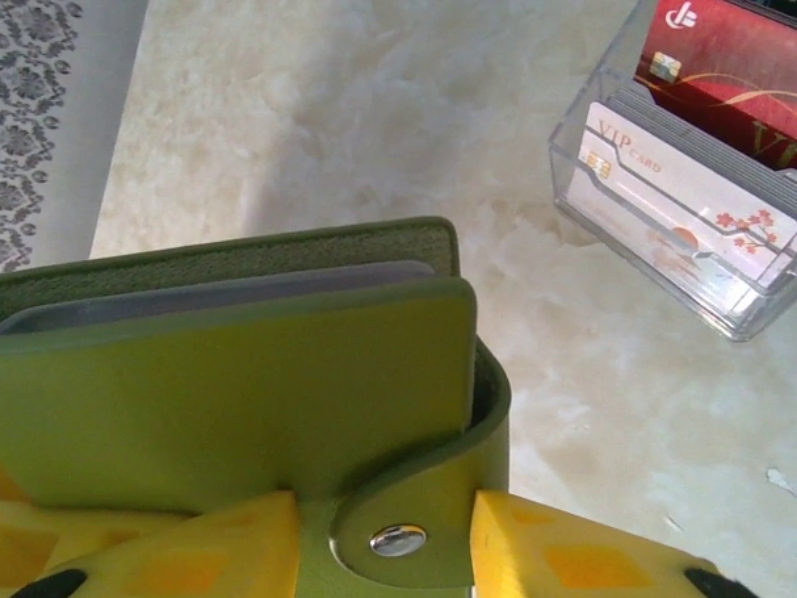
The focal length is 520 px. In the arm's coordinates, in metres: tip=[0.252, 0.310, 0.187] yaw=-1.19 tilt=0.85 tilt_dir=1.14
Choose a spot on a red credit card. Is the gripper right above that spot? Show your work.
Red credit card: pixel (721, 59)
Where the gripper would land: (385, 516)
Gap right in the image ≈ 0.051 m
Gap up in the image ≈ 0.130 m
Image right, in the arm's axes = (cos(yaw), sin(yaw)) = (cos(-1.19), sin(-1.19)) = (0.372, -0.928)
Image up, in the arm's axes = (-sin(yaw), cos(yaw)) = (0.928, 0.372)
Move = gap right · image right + gap up · image up = 0.051 · (0.372, -0.928) + 0.130 · (0.928, 0.372) = (0.140, 0.001) m
Target = tip + move = (0.252, 0.310) + (0.140, 0.001) = (0.392, 0.311) m
Length of the move = √(0.140² + 0.001²) = 0.140 m
Lined up (within 0.02 m)? 0.140 ≥ 0.02, so no
